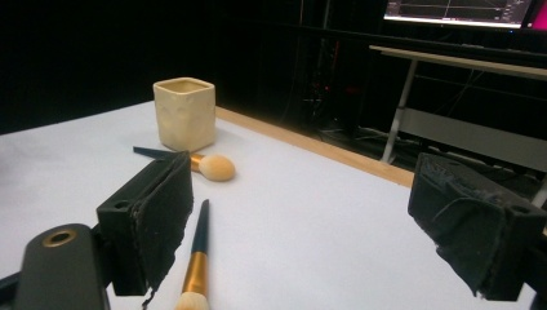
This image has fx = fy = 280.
Tell me the distance from the viewpoint to the surface at (138, 153).
47.3 cm

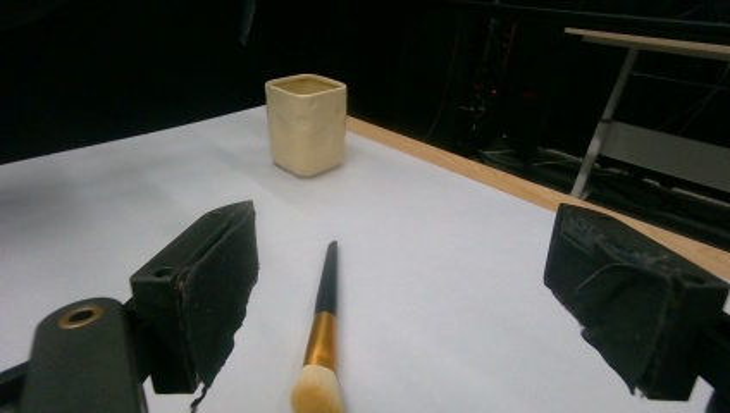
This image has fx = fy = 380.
Tell me the distance from the viewpoint to the surface at (371, 205).
43.7 cm

